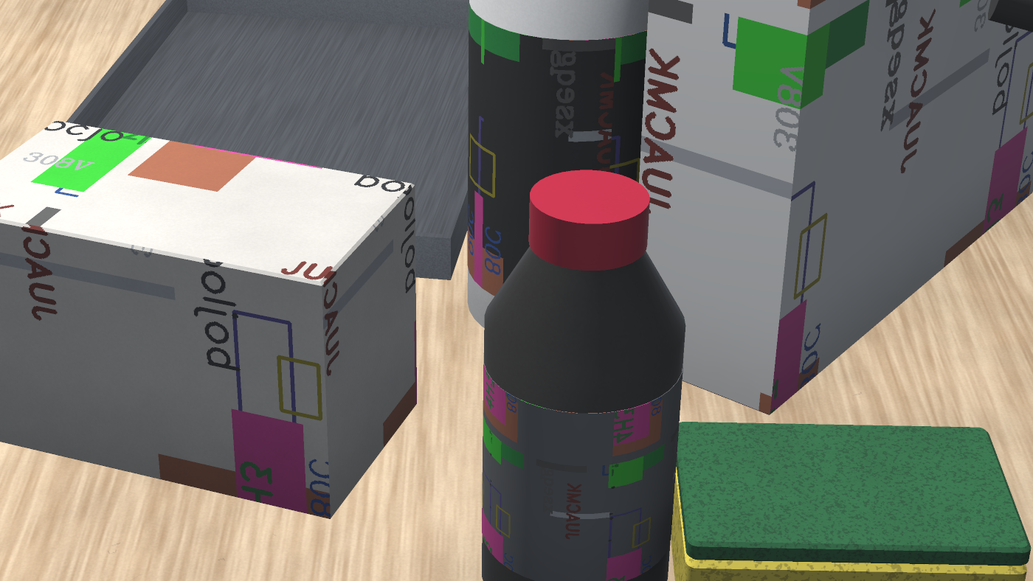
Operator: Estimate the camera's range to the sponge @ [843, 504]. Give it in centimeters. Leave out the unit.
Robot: 50.7
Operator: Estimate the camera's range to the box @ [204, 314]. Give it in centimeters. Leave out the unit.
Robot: 53.2
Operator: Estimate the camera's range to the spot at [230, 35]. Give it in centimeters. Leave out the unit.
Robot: 86.7
